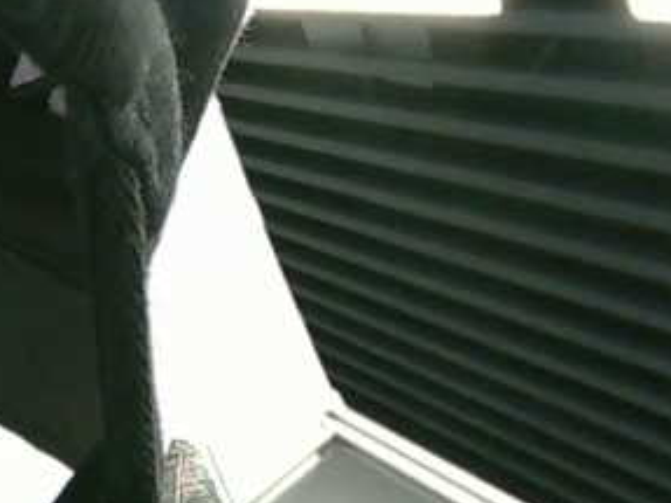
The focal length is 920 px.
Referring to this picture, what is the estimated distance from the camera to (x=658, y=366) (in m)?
2.681

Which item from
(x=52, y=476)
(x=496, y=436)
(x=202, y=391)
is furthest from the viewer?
(x=496, y=436)

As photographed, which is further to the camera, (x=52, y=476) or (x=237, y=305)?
(x=237, y=305)

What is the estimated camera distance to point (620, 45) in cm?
234.7

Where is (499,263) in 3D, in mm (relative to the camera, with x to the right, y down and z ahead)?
(495, 44, 2969)

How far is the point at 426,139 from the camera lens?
3.030 m

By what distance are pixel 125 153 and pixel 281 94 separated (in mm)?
3410

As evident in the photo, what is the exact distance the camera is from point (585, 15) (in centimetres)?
229.0

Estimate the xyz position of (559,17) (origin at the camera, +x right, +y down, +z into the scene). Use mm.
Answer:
(517, -544, 2344)

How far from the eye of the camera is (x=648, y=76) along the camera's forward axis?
7.462ft

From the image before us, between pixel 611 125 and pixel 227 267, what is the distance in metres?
1.732

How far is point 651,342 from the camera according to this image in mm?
2708

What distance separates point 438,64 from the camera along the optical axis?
108.59 inches

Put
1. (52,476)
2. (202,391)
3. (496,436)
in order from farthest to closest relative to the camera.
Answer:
1. (496,436)
2. (202,391)
3. (52,476)

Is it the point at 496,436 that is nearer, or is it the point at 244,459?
the point at 244,459

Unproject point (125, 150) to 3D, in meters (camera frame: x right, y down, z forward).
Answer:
(-0.023, -0.011, 0.101)

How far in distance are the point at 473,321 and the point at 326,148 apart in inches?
31.62

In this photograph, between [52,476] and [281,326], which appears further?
[281,326]

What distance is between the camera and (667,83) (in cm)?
223.6

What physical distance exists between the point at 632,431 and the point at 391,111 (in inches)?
48.37

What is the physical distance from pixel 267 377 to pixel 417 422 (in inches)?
120.31

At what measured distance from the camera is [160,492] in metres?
0.109

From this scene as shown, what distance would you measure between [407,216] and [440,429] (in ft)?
3.373
